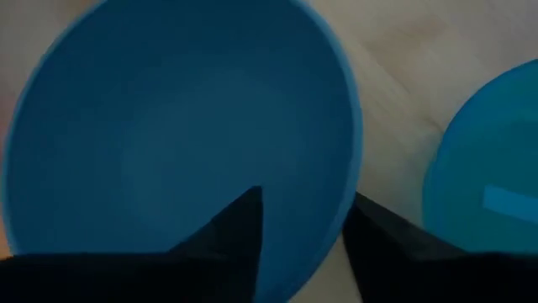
Query: What lateral offset separates the blue bowl located at (176, 144) from the gripper's fingertips (m)? Reply in plain English.
Result: The left-right offset of the blue bowl located at (176, 144) with respect to the end effector is 0.07 meters to the left.
Query: Where does the cyan bowl located at (487, 176) sit laterally compared with the fingertips (m)? Reply in plain English.
Result: The off-center distance of the cyan bowl located at (487, 176) from the gripper centerline is 0.10 meters to the right.
Query: How far must the end effector move forward until its tips are level with the cyan bowl located at (487, 176) (m)? Reply in plain English.
Result: The remaining forward travel before the fingers are even with the cyan bowl located at (487, 176) is 0.03 meters.
Query: In gripper-forward terms, how far away is the blue bowl located at (176, 144) from the tips (m)? Reply in plain English.
Result: The remaining forward travel before the fingers are even with the blue bowl located at (176, 144) is 0.06 meters.
